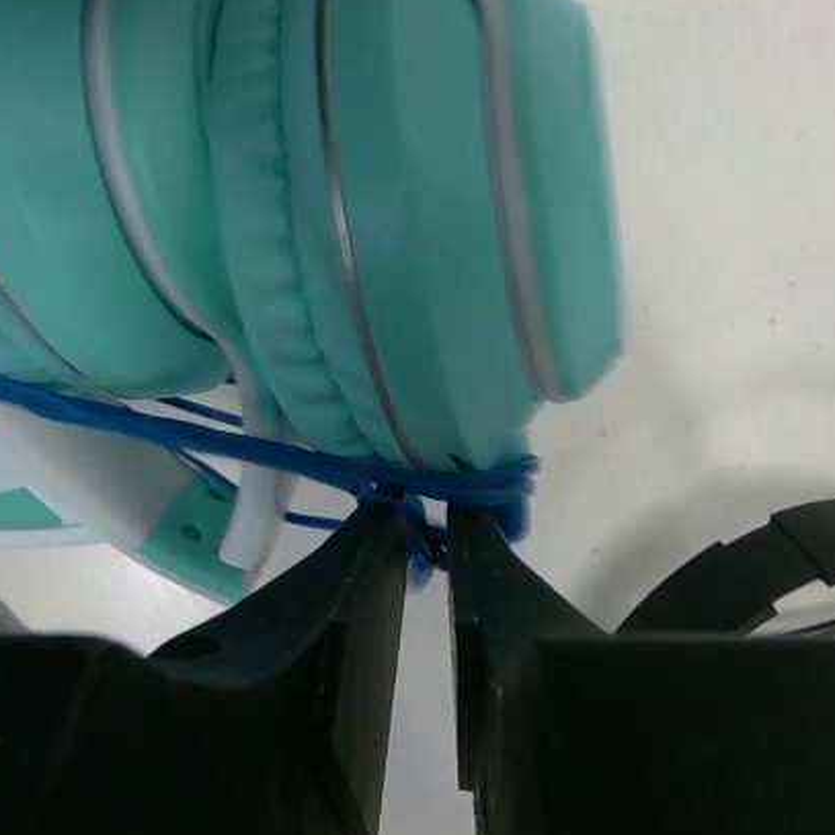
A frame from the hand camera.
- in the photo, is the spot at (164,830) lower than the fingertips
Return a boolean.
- True
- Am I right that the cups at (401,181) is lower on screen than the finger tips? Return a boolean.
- False
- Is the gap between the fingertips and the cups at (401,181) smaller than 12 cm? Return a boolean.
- True
